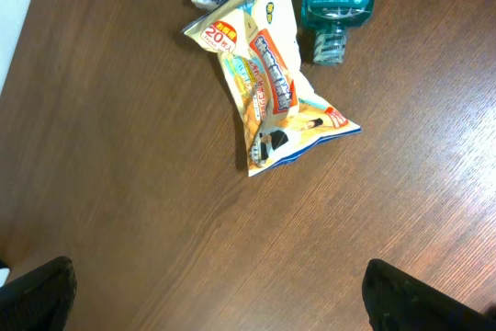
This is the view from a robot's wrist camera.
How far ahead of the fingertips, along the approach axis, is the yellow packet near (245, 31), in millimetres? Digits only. 263
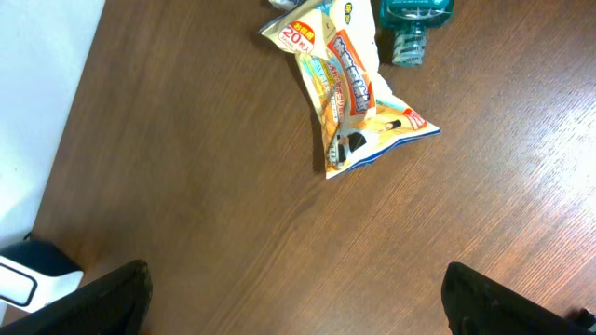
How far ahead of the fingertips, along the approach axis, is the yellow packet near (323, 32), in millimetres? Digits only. 263
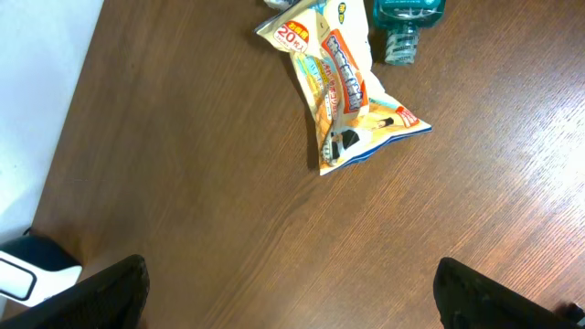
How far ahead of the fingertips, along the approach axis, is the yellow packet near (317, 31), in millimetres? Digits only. 263
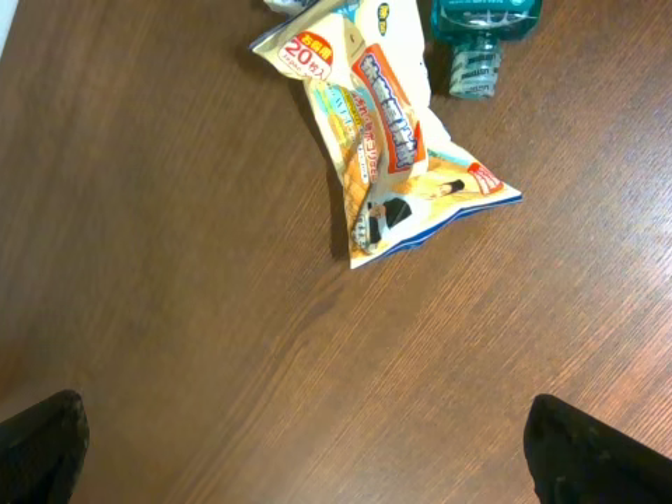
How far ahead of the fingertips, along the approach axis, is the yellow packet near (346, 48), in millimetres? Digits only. 263
